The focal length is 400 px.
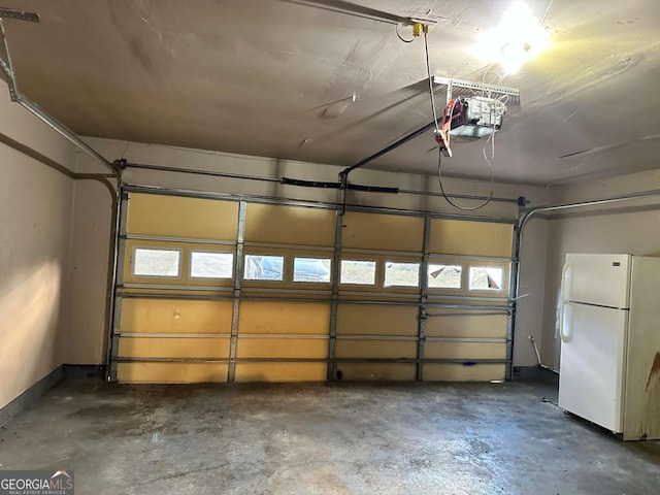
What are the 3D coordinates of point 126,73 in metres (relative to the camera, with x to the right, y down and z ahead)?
(-1.30, -1.11, 2.57)

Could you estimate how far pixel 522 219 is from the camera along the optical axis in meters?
5.36

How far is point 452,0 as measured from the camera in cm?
165

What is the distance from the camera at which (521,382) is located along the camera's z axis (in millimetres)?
5238

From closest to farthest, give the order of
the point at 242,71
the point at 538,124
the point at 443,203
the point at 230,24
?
the point at 230,24 → the point at 242,71 → the point at 538,124 → the point at 443,203

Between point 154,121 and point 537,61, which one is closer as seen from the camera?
point 537,61

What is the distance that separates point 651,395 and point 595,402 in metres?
0.46

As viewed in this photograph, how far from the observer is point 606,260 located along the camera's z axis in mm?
3744

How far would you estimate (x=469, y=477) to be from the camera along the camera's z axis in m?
2.76

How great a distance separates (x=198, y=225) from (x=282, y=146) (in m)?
1.29

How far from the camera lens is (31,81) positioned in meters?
2.80

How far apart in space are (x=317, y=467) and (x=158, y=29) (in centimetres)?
283

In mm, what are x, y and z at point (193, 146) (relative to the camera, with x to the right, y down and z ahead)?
(-1506, -1108, 4441)

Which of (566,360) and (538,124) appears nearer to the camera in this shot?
(538,124)

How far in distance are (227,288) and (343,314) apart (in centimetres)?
142

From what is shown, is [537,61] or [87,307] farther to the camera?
[87,307]

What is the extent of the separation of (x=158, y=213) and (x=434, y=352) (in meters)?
3.70

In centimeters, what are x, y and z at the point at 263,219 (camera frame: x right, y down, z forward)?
(-77, -33, 466)

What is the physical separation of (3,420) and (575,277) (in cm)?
518

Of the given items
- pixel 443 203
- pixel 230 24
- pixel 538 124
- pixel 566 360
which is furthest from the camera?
pixel 443 203

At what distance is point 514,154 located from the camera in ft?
12.9

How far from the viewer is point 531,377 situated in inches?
212

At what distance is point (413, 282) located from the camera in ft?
16.7
